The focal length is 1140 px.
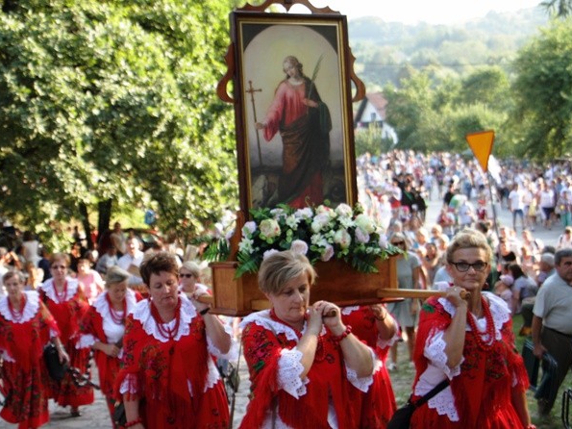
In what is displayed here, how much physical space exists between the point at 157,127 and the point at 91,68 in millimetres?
1567

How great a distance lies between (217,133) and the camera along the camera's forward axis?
22.7 meters

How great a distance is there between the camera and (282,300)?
5383 mm

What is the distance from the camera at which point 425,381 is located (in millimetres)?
6314

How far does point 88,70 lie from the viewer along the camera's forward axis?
20492 millimetres

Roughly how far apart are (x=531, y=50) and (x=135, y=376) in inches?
1731

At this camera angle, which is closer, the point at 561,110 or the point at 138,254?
the point at 138,254

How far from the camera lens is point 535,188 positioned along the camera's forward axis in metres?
42.4

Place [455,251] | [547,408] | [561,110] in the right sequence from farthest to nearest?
[561,110]
[547,408]
[455,251]

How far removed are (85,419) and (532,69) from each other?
3803 centimetres

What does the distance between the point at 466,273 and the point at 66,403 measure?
7821mm

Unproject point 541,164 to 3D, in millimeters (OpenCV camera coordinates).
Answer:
(11457, -2218, 51415)

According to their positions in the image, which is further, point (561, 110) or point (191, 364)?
point (561, 110)

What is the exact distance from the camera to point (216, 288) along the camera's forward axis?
7097mm

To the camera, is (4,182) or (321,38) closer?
(321,38)

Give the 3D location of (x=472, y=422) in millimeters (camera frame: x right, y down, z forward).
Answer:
(1004, 1121, 6176)

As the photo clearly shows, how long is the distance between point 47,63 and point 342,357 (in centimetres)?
1477

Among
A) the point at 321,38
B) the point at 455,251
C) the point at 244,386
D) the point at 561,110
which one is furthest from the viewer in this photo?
the point at 561,110

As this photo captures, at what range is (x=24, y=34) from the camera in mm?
19264

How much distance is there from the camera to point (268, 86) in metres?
7.25

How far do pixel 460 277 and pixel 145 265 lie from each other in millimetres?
2370

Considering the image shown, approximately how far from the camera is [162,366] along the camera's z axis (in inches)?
301

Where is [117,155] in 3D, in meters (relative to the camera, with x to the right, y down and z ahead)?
(-3.00, -1.05, 20.37)
